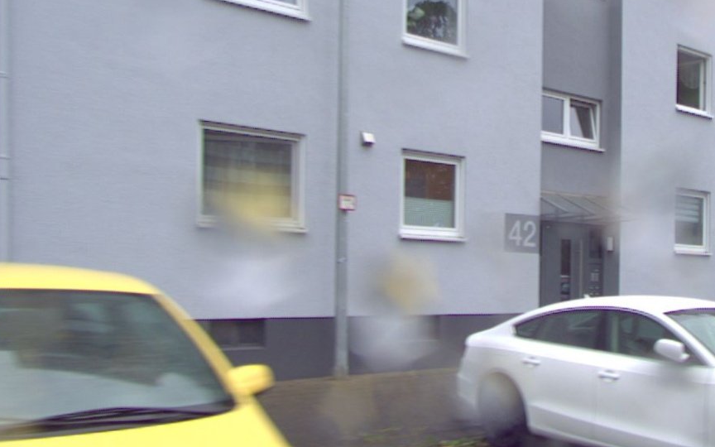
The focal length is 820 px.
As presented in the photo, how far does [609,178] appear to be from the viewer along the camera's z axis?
48.7 feet

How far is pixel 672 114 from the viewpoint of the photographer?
51.0 ft

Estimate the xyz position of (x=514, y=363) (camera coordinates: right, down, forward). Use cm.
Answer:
(142, 122, 725)

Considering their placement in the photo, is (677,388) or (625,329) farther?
(625,329)

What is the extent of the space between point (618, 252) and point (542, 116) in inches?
134

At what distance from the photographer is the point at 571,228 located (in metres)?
14.4

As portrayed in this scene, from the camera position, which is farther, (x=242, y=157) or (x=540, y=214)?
(x=540, y=214)

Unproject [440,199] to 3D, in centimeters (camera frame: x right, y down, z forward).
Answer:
(153, -42, 1485)

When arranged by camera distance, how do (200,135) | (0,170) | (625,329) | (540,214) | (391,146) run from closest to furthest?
(625,329), (0,170), (200,135), (391,146), (540,214)

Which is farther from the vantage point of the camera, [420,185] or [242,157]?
[420,185]

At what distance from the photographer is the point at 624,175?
14.7 meters

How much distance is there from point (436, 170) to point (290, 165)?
436 cm

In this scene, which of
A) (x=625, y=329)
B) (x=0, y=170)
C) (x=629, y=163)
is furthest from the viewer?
(x=629, y=163)

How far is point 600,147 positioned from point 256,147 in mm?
6793

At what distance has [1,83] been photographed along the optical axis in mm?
9293

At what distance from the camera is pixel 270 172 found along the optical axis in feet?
36.7

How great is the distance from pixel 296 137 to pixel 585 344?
5.73 m

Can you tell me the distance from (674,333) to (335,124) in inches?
256

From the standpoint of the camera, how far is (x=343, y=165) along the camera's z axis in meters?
11.0

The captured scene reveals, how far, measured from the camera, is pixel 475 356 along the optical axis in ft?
25.6

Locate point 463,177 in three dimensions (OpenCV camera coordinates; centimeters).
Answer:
(167, -69, 1273)

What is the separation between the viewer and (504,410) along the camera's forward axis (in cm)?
724

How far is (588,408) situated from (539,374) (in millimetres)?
645
